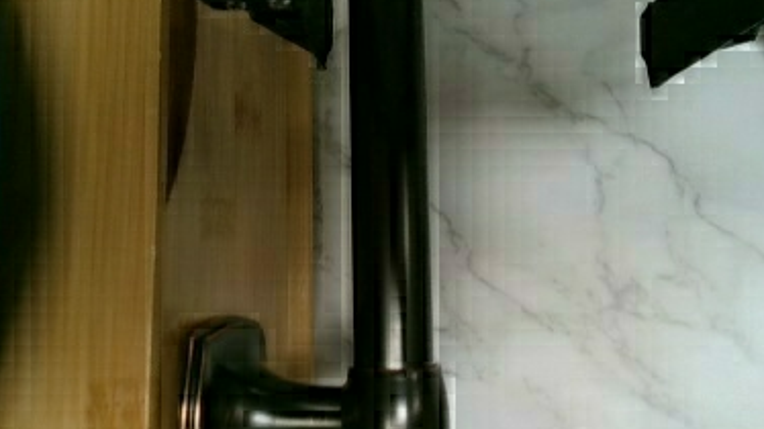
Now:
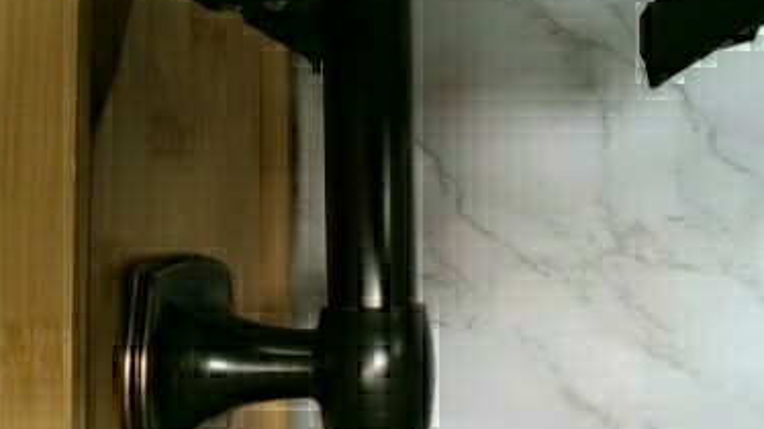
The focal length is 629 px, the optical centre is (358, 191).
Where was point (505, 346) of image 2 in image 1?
[513, 395]
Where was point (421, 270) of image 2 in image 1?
[437, 326]
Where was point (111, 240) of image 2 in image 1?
[176, 309]
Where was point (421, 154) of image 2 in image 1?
[437, 218]
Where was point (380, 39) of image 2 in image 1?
[403, 131]
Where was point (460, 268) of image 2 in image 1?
[470, 322]
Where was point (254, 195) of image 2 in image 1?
[283, 256]
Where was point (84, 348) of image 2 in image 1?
[157, 406]
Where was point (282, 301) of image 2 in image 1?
[308, 350]
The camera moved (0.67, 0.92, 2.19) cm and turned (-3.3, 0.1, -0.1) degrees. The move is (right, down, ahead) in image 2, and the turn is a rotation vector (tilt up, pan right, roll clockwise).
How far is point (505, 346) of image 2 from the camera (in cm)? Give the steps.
Same point in image 1: (513, 395)
Lens distortion: small
Without the rotation = (513, 395) rotated by (3.3, -0.1, 0.1) degrees = (509, 356)
Disparity in y = 356 - 346 = 10 px
Pixels from centre = 356 - 191 = 165 px
Depth = (focal length * move down - pixels from centre * move ahead) / disparity = (629 * 0.92 - 165 * 2.19) / 10 = (578.68 - 361.35) / 10 = 217.33 / 10 = 21.7 cm
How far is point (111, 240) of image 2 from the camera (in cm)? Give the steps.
Same point in image 1: (176, 309)
Lens distortion: small
Without the rotation = (176, 309) rotated by (3.3, -0.1, 0.1) degrees = (176, 272)
Disparity in x = 176 - 111 = 65 px
Pixels from centre = 176 - 358 = -182 px
Depth = (focal length * move right - pixels from centre * move ahead) / disparity = (629 * 0.67 - (-182) * 2.19) / 65 = (421.43 - (-398.58)) / 65 = 820.01 / 65 = 12.6 cm
